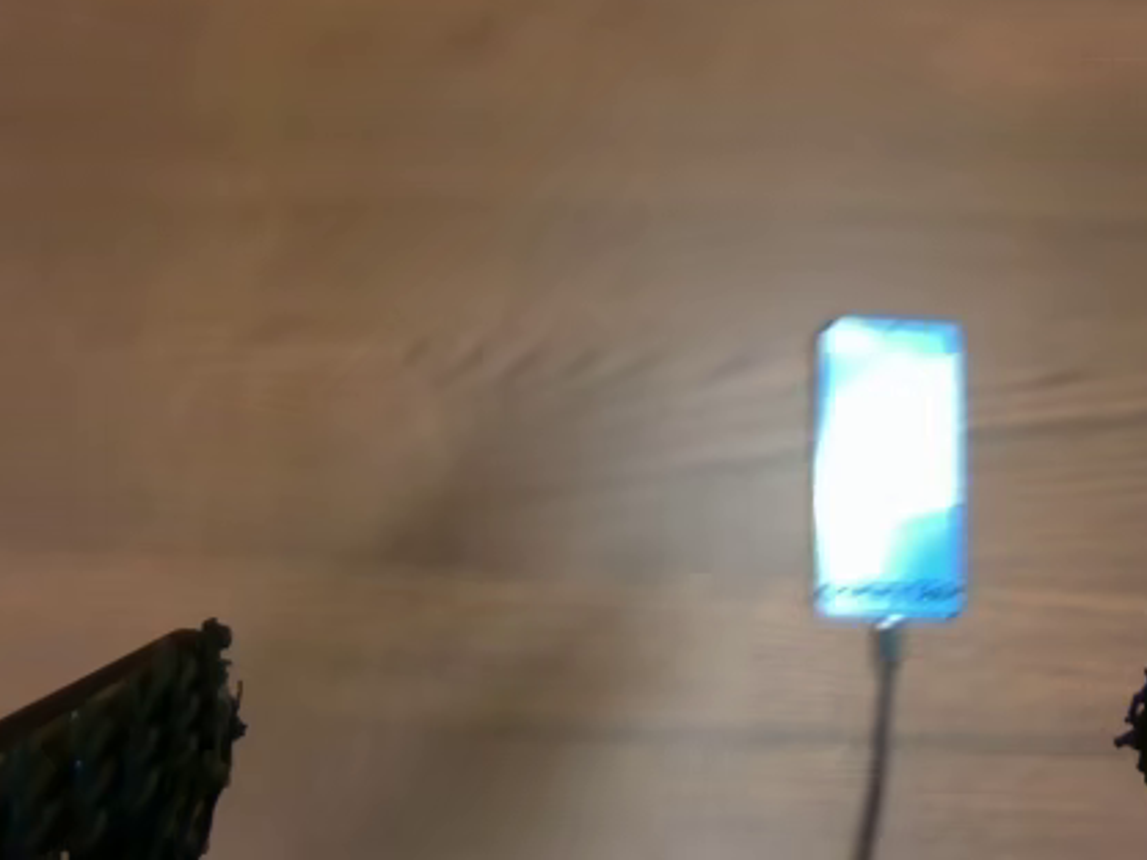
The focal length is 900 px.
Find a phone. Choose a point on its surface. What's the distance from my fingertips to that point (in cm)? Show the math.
Where the fingertips would meet: pixel (652, 683), depth ~ 9.5 cm
Phone: pixel (889, 436), depth ~ 47.9 cm
Forward = object depth - fingertip depth = 47.9 - 9.5 = 38.4 cm
Right of the fingertips ~ 12.2 cm
Down from the fingertips ~ 0.4 cm
Straight-line distance = sqrt(forward**2 + right**2 + down**2) = sqrt(38.4**2 + 12.2**2 + 0.4**2) = 40.3 cm
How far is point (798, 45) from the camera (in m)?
0.533
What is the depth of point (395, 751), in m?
0.442
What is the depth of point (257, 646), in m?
0.448
